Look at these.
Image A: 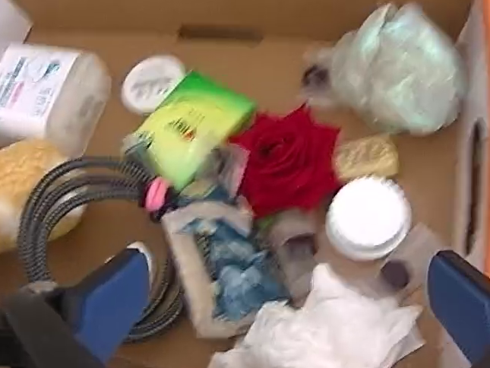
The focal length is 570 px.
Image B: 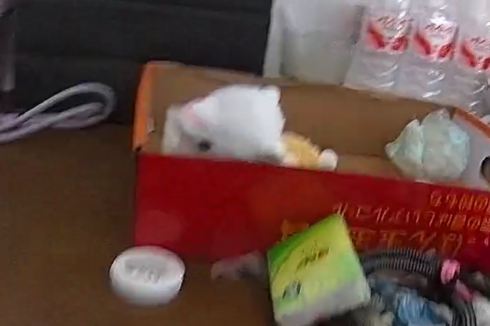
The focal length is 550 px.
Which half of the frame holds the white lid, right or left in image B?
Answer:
Left.
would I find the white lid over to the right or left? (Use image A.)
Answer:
Right.
